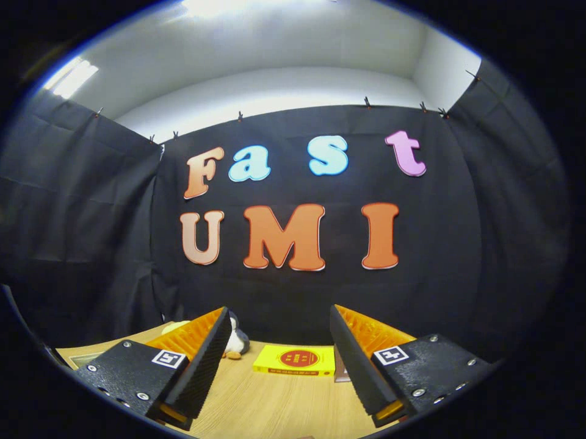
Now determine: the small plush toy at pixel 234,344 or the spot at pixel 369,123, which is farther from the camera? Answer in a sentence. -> Between the small plush toy at pixel 234,344 and the spot at pixel 369,123, the more distant from the lens is the spot at pixel 369,123.
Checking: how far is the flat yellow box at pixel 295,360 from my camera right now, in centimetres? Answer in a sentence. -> Measured from the camera, the flat yellow box at pixel 295,360 is 49.0 centimetres away.
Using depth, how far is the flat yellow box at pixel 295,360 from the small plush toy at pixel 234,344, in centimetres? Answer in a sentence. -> In the real scene, the flat yellow box at pixel 295,360 and the small plush toy at pixel 234,344 are separated by 22.1 centimetres, point to point.
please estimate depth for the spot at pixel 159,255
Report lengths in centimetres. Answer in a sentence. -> Looking through the camera, the spot at pixel 159,255 is about 100.7 centimetres away.
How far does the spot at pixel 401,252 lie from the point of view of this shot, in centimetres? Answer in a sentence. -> In this image, the depth of the spot at pixel 401,252 is roughly 73.2 centimetres.
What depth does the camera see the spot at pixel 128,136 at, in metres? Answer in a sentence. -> The spot at pixel 128,136 lies at roughly 0.961 metres from the camera.
